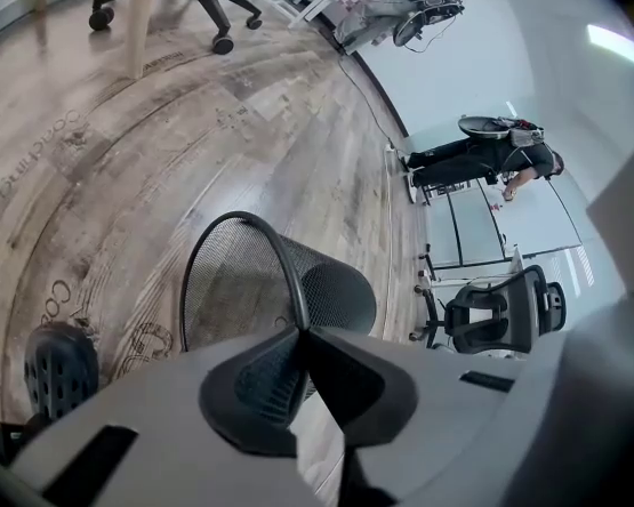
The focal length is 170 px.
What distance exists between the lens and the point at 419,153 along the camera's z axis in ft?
5.17

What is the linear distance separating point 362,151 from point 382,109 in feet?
5.25

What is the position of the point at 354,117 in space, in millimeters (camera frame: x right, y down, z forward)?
(261, -880, 933)

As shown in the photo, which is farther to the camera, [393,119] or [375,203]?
[393,119]

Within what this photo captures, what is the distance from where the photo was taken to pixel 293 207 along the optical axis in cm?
44.6

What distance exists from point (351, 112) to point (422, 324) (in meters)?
1.85

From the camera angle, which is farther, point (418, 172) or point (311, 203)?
point (418, 172)

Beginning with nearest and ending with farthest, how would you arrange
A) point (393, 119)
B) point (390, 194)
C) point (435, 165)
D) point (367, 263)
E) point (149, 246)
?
point (149, 246) → point (367, 263) → point (390, 194) → point (435, 165) → point (393, 119)

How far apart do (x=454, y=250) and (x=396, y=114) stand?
7.386 feet

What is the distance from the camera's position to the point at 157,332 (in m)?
0.20

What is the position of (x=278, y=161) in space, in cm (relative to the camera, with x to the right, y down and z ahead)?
(-10.2, -24.9, 42.3)

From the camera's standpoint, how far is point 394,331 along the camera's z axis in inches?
36.37

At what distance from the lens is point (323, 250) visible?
52.1 centimetres

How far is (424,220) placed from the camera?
7.320ft

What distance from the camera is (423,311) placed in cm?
156.0

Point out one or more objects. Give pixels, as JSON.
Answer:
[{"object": "shoe", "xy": [61, 367]}]

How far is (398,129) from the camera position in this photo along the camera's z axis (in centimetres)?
222.4

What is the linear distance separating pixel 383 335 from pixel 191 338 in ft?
2.68
